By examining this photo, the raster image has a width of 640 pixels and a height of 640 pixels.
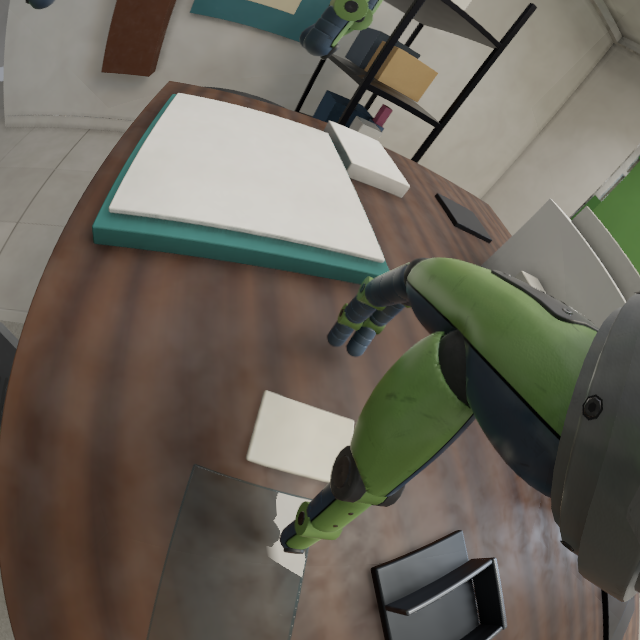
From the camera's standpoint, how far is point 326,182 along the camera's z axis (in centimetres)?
35.3

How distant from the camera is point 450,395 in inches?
2.88

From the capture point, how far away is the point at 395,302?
0.504 feet

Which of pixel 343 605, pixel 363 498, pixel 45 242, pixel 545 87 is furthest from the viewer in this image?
pixel 545 87

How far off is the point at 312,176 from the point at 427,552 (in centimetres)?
39.1

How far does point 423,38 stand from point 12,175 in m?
2.504

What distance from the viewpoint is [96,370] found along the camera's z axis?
0.519ft

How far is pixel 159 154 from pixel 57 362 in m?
0.218

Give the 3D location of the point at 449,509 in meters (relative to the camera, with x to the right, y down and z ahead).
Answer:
(0.107, 0.157, 0.211)

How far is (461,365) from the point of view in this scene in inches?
2.86

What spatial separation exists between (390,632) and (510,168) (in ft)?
10.212

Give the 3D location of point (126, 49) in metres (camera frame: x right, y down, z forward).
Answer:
(-1.020, -1.426, 0.979)

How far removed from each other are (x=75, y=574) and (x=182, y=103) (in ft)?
1.661

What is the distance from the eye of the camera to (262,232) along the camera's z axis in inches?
9.94

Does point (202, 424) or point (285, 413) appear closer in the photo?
point (202, 424)

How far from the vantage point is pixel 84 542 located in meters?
0.102

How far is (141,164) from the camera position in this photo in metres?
0.234

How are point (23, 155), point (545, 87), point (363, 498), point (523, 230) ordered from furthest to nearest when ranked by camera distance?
point (545, 87), point (23, 155), point (523, 230), point (363, 498)

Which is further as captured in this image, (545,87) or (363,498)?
(545,87)

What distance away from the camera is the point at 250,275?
0.257 metres

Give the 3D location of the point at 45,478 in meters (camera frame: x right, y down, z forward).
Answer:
(-0.151, 0.087, 0.109)

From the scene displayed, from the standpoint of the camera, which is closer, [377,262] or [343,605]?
[343,605]

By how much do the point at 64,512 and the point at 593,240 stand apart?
2.082 ft
